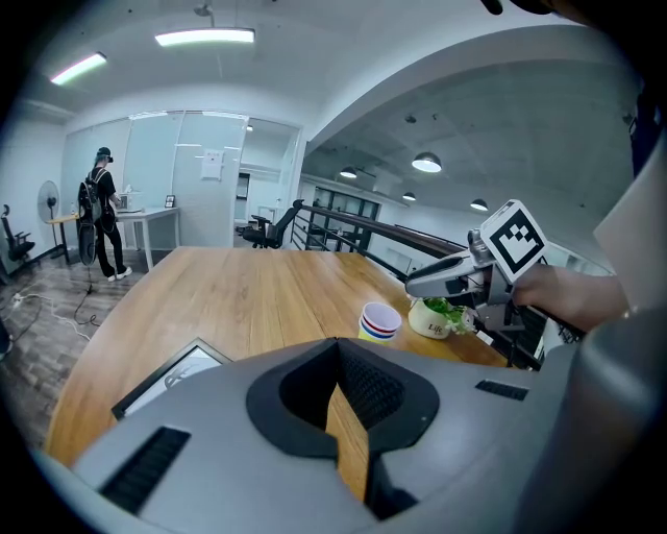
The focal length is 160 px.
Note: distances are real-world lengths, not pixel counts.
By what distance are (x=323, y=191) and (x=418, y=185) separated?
3.653m

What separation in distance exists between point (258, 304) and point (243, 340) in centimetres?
12.4

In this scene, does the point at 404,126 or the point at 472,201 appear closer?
the point at 404,126

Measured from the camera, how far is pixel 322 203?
6059mm

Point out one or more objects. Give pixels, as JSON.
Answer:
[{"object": "cups", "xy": [378, 321]}]

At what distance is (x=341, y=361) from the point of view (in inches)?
3.80

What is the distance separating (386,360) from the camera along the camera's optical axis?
0.075 metres

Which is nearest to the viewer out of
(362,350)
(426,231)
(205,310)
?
(362,350)

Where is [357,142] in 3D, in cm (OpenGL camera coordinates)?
(68.4, 361.1, -392.7)

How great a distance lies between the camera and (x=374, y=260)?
3.477 ft

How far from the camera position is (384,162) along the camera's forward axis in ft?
15.376

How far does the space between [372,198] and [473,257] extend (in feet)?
21.330

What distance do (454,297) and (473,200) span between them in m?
5.865

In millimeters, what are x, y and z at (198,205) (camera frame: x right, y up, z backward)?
(-2300, 1002, -2087)

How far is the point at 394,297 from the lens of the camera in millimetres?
565

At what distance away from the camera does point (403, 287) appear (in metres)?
0.673

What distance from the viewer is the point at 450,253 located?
0.599m

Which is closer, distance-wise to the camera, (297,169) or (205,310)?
(205,310)
